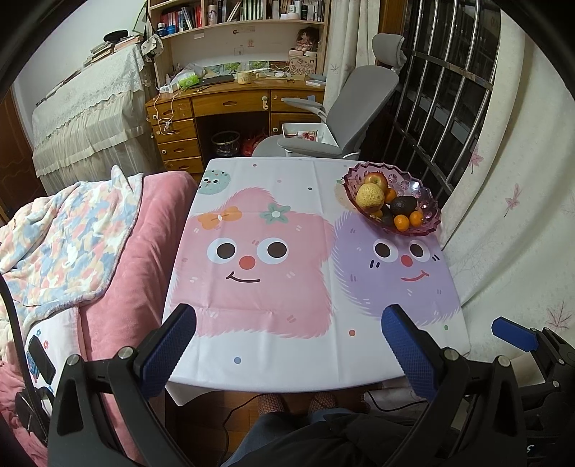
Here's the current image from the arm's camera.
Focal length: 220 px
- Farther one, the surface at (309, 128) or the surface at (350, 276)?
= surface at (309, 128)
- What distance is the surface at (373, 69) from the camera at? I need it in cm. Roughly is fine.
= 69
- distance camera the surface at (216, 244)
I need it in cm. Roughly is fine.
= 48
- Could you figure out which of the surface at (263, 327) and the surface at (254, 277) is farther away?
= surface at (254, 277)
